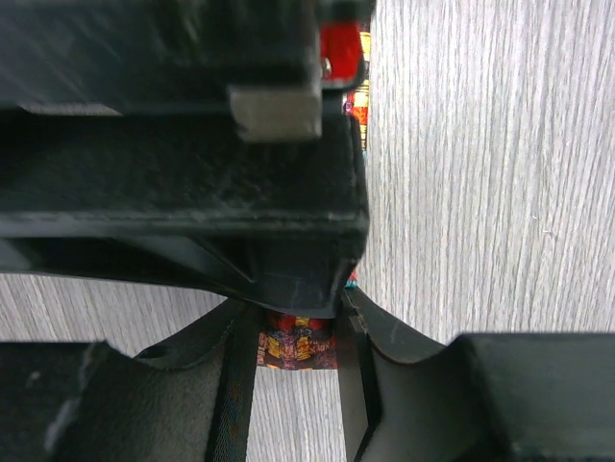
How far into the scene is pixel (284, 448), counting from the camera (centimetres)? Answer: That's 18.8 cm.
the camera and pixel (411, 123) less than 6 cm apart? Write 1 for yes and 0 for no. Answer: 0
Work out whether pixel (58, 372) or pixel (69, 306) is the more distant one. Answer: Pixel (69, 306) is deeper.
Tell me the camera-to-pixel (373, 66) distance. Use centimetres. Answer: The depth is 12.9 cm.
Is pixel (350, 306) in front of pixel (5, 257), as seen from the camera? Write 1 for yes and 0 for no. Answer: 0
